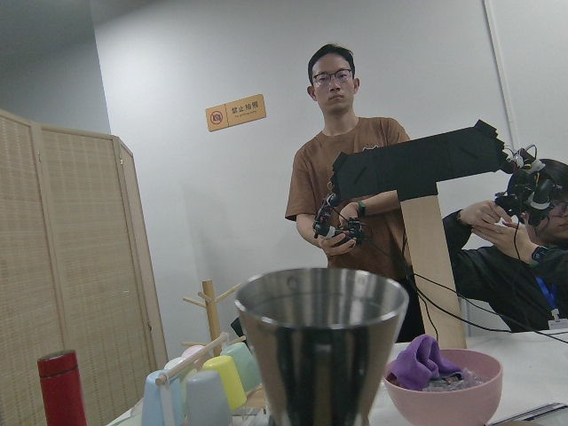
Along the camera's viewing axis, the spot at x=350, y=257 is 5.1 ft out.
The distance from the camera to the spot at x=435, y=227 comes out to 3.5 ft.
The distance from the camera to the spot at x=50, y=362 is 2.4 ft.
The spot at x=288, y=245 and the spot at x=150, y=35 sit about 5.7 ft from each other.
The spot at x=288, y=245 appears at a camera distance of 8.5 ft.
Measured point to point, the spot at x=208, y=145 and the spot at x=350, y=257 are 5.0 ft apart.
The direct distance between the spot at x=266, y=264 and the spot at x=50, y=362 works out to 6.3 ft.
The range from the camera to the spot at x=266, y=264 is 8.6 ft.
